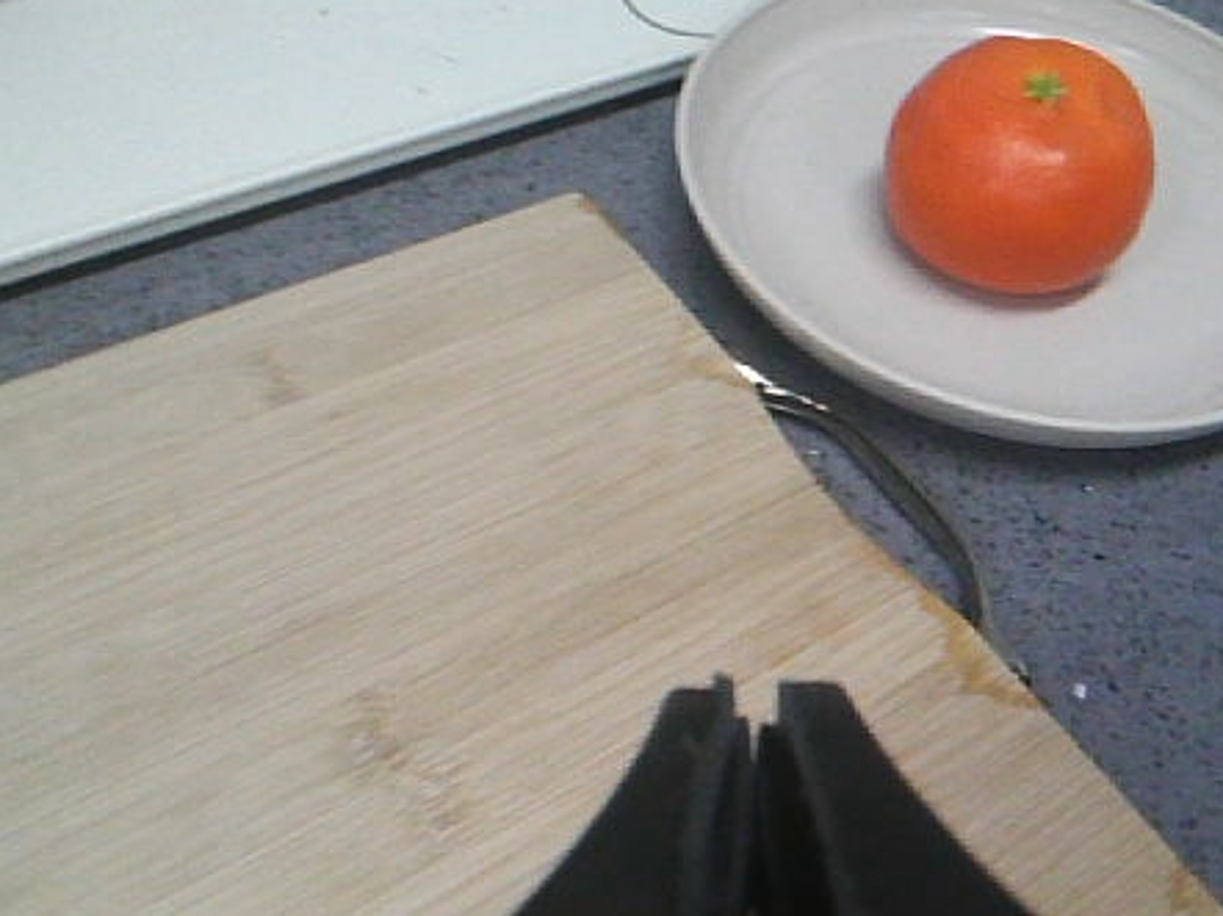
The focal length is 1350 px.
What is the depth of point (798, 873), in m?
0.099
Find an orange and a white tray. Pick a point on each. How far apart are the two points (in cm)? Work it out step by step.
Orange: pixel (1022, 145), depth ≈ 34.4 cm
White tray: pixel (225, 37), depth ≈ 41.1 cm
Difference in the image plane ≈ 23.2 cm
Depth difference = 41.1 - 34.4 = 6.7 cm
Straight-line distance = sqrt(difference in the image plane^2 + depth difference^2) = sqrt(23.2^2 + 6.7^2) = 24.1 cm
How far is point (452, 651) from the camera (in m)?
0.273
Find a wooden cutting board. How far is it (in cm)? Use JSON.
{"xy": [286, 610], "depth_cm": 27.6}
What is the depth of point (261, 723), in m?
0.260
